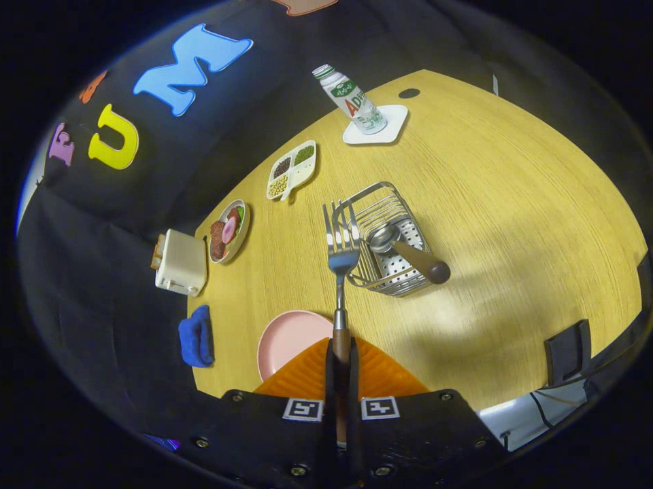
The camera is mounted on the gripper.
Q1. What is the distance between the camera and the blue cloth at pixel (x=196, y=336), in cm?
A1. 46.4

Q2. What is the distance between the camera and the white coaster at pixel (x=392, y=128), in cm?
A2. 35.3

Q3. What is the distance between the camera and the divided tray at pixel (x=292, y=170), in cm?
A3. 50.5

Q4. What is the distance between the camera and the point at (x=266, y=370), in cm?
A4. 29.2

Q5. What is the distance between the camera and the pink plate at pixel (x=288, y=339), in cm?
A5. 30.4

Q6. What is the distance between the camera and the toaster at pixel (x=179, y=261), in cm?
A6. 57.5

